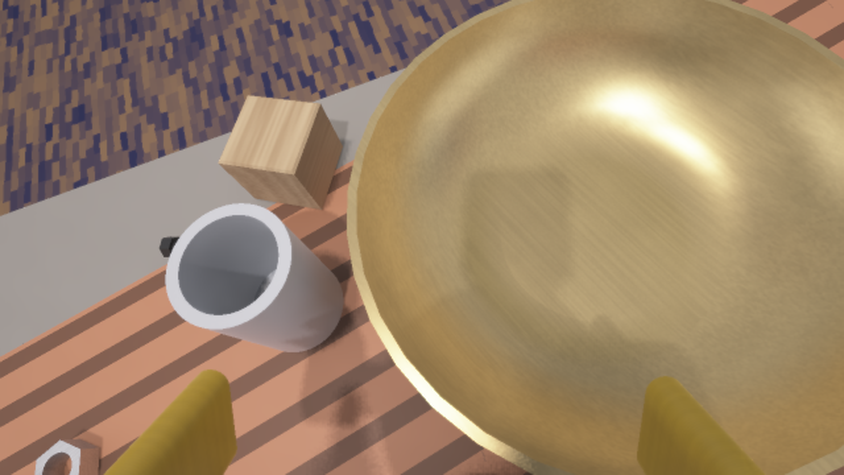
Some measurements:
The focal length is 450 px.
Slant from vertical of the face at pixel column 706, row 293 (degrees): 87
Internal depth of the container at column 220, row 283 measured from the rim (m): 0.04
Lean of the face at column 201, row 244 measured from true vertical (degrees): 0
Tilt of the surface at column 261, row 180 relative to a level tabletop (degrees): 90
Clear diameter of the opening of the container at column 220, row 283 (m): 0.03
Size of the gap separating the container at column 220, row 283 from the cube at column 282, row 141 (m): 0.02
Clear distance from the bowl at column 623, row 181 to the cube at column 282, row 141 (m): 0.03
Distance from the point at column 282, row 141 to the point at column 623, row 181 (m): 0.13
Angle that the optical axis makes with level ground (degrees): 67
